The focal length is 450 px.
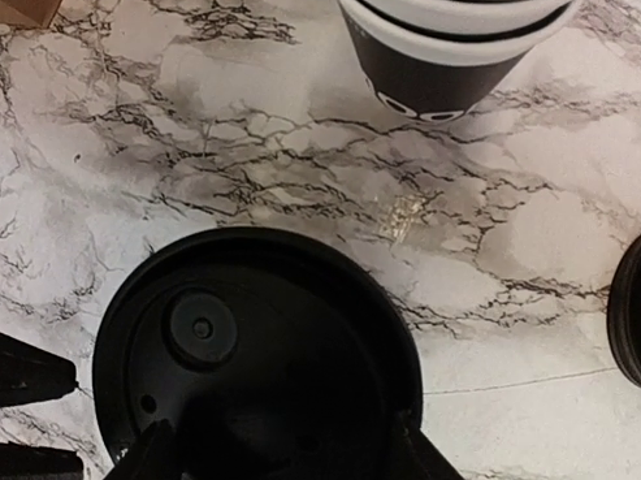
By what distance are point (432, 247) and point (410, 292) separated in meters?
0.023

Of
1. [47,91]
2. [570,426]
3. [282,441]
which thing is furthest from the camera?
[47,91]

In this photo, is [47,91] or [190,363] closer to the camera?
[190,363]

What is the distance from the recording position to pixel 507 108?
207 mm

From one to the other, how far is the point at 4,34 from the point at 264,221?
10.06 inches

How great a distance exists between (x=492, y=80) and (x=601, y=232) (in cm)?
11.0

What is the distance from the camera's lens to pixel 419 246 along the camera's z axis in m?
0.209

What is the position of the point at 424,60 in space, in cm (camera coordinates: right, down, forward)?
(3.1, -5.1, 12.1)

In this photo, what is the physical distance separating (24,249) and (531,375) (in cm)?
29.7

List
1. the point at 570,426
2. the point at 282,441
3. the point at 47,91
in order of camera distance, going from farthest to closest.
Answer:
the point at 47,91 > the point at 570,426 > the point at 282,441

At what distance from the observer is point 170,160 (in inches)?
8.96

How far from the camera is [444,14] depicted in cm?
9.2

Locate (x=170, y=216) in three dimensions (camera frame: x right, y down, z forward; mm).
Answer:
(-78, -12, 226)

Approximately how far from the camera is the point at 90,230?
232 millimetres

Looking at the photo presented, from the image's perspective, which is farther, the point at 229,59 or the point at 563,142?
the point at 229,59

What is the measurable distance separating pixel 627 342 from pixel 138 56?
30.3 cm

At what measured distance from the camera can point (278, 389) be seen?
9.2 centimetres

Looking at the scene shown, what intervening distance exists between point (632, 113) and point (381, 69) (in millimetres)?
154

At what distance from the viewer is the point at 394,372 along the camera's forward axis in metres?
0.093

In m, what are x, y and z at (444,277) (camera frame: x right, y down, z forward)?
(0.058, 0.018, 0.207)

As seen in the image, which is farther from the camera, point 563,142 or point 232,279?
point 563,142

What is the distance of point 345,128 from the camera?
21.6 centimetres

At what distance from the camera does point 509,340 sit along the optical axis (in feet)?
0.661
